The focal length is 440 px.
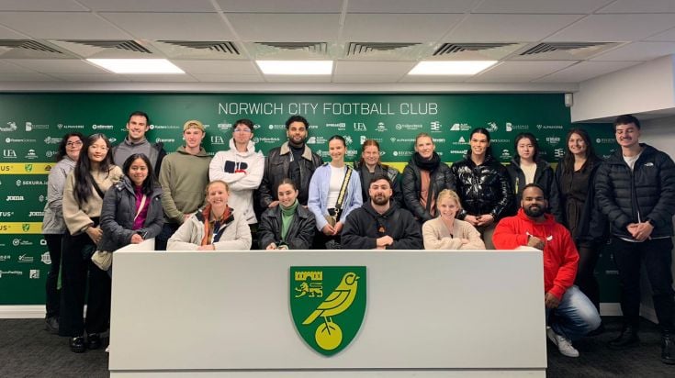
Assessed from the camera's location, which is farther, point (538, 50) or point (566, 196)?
point (566, 196)

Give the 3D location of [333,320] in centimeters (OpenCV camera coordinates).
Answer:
(-2, 78, 256)

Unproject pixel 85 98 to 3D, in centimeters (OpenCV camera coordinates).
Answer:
(-276, -99, 477)

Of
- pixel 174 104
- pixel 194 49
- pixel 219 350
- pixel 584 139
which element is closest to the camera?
pixel 219 350

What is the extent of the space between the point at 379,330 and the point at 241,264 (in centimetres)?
91

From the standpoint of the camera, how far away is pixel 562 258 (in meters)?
3.43

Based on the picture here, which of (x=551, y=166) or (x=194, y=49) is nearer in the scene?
(x=194, y=49)

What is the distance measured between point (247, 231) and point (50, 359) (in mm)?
1856

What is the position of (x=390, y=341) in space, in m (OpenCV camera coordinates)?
(0.31, 0.90, 2.57)

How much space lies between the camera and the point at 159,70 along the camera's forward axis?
13.6 feet

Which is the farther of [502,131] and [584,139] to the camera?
[502,131]

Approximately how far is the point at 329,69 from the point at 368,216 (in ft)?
4.92

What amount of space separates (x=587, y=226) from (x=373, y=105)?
2451mm

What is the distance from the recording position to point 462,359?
257 centimetres

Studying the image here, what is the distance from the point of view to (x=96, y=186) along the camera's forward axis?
3.54 metres

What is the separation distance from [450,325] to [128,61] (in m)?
3.43

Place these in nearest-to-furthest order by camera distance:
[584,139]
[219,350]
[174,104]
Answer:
1. [219,350]
2. [584,139]
3. [174,104]

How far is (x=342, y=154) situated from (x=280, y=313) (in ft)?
6.45

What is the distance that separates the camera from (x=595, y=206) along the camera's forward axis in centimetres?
389

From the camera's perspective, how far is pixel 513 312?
2594 mm

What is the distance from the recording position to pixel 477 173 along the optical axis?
14.1 feet

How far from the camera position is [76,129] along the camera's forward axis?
15.6 ft

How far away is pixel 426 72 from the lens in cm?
423
